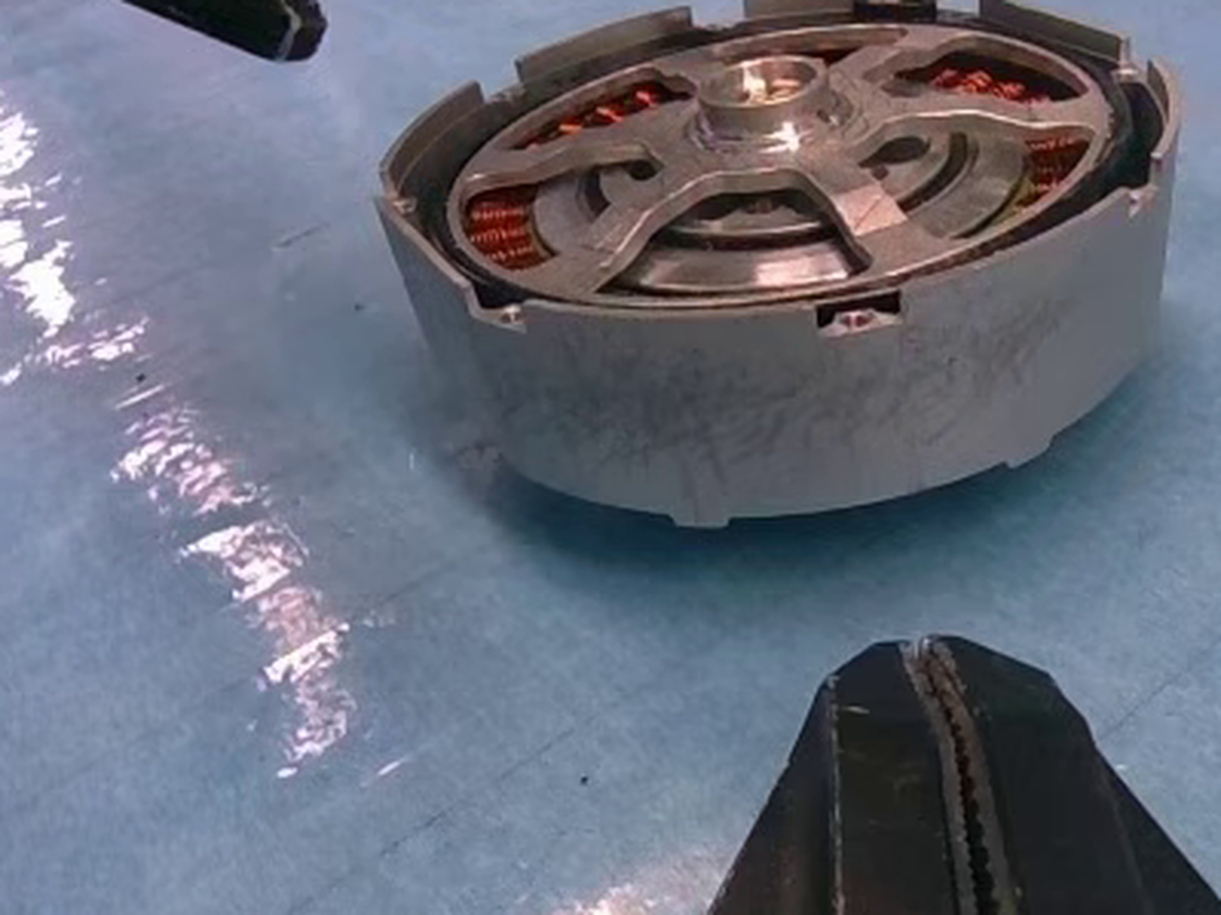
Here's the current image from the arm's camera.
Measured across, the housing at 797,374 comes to 9.2 cm.
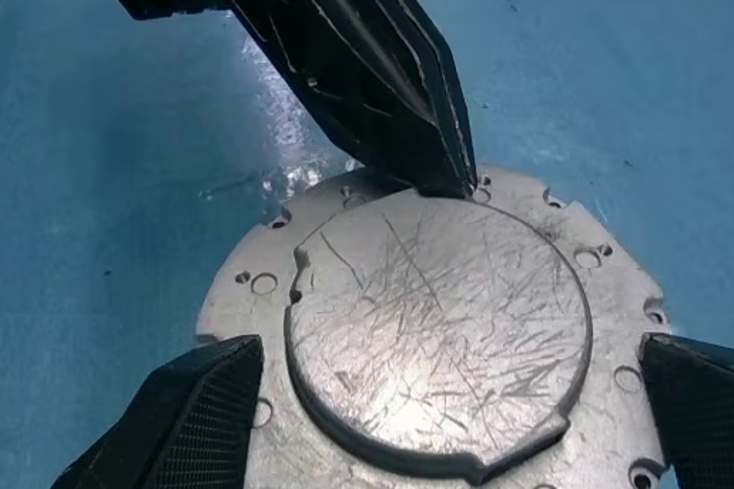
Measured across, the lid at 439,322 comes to 5.5 cm.
